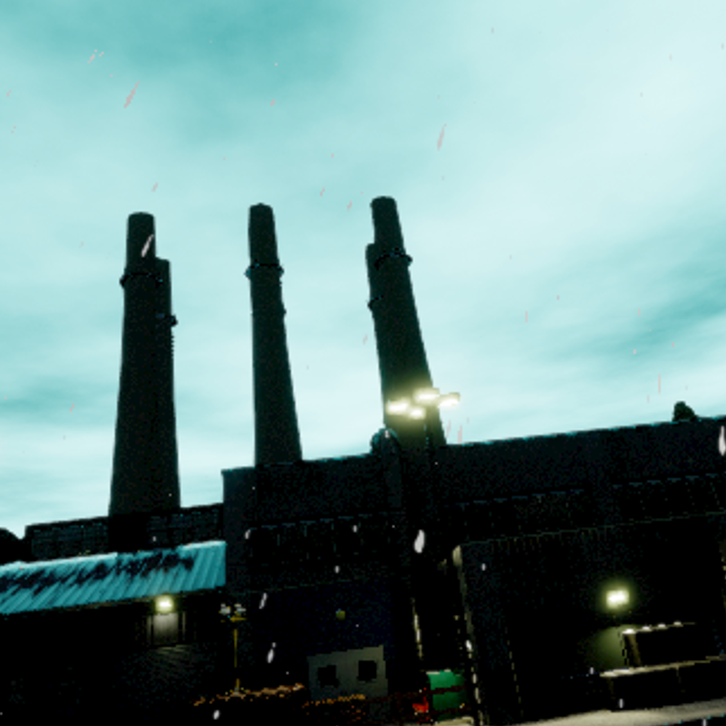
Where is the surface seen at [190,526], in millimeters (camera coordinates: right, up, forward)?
(-9612, -8881, 41242)

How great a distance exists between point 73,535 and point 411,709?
70.2 feet

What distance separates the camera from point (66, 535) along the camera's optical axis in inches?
1599

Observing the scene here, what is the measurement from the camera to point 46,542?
40.4 metres

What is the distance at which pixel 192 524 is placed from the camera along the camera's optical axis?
135 ft

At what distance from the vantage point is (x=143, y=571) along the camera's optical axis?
34609 mm

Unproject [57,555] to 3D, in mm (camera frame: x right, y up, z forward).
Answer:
(-16522, -10205, 40228)

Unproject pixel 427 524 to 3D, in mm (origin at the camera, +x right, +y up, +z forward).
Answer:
(2701, -6691, 31555)

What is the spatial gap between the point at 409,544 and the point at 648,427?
1272 cm

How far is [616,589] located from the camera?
23.5 metres

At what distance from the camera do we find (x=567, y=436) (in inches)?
1322

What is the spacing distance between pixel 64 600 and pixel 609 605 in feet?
72.0

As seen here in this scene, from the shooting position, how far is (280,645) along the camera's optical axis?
29.7 meters

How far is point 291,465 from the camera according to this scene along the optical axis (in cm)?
3223

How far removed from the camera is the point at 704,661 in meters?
21.8
